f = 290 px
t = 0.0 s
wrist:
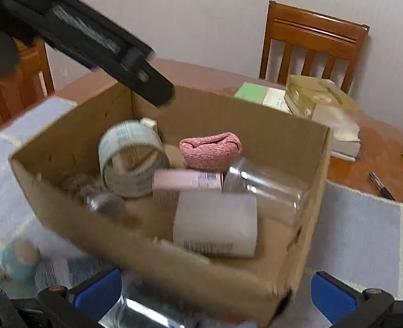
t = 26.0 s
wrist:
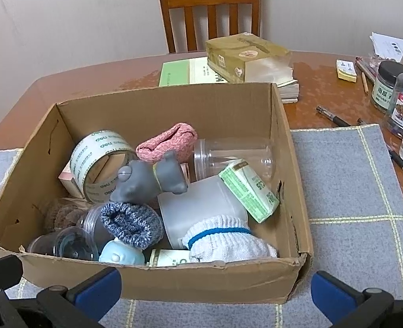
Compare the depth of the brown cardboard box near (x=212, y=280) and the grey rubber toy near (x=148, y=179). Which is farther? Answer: The grey rubber toy.
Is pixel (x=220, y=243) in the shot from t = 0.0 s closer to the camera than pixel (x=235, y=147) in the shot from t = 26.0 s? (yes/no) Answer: Yes.
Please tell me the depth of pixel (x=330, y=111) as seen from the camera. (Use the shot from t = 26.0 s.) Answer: Roughly 45.8 centimeters.
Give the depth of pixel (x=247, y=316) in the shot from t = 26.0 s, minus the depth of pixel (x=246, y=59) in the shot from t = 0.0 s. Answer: -99.4 centimeters.
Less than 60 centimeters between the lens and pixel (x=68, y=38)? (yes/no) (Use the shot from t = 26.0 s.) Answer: No.
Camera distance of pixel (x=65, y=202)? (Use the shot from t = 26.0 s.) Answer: Roughly 34.0 centimeters.
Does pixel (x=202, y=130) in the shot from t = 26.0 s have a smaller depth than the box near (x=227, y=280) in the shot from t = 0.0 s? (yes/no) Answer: No.
